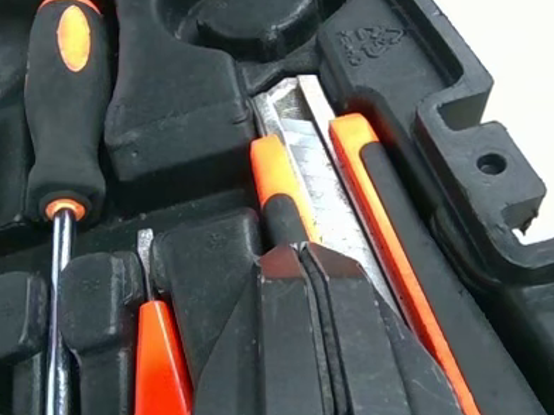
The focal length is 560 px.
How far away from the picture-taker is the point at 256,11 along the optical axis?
15.7cm

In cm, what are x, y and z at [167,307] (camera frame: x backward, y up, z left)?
(-10.5, -1.9, 2.1)

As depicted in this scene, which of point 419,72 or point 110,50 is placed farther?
point 110,50

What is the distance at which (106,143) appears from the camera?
0.13 meters

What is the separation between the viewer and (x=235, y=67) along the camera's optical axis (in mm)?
141

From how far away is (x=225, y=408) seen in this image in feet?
0.20

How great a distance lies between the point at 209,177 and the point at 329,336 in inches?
2.92

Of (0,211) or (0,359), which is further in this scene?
(0,211)

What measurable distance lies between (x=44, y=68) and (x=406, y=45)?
0.09m

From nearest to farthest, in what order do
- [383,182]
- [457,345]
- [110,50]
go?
[457,345] → [383,182] → [110,50]

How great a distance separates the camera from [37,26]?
0.16 m

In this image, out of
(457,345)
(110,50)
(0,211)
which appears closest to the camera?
(457,345)

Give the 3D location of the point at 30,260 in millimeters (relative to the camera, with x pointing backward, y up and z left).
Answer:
(-134, -13, 60)

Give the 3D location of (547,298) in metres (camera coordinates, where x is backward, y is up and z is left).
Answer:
(-0.091, -0.015, -0.044)

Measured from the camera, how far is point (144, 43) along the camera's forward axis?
0.488ft

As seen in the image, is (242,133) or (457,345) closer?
(457,345)

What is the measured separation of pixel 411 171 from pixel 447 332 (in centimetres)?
3.5

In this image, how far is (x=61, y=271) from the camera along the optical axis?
0.11m

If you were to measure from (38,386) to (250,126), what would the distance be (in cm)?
7.3

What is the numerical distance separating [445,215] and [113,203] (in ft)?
0.26

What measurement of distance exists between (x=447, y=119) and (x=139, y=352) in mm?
76

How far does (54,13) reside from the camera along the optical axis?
0.16m

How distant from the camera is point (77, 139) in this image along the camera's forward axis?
13.1cm
